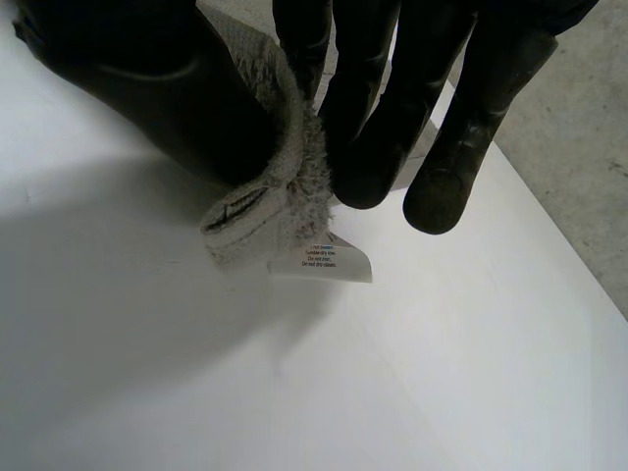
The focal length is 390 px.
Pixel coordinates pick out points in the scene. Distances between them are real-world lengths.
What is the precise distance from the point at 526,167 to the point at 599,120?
110 mm

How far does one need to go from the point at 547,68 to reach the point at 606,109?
10.0cm

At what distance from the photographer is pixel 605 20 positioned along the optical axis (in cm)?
51.2

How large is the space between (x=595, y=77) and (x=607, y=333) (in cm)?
34.9

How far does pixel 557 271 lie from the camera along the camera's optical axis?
47.7cm

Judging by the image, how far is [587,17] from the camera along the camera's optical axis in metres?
0.522

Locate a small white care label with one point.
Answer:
(329, 259)

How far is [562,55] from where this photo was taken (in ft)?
1.798

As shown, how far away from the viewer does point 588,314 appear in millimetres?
465

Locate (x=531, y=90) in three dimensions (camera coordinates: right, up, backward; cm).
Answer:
(33.4, 21.4, -58.0)

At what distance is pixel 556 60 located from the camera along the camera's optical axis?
55.3 cm

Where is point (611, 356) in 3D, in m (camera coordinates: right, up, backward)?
(0.346, -0.143, -0.439)

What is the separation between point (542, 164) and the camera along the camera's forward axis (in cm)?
60.0

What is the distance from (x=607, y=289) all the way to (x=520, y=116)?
0.304 metres

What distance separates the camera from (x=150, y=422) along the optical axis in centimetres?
13.4
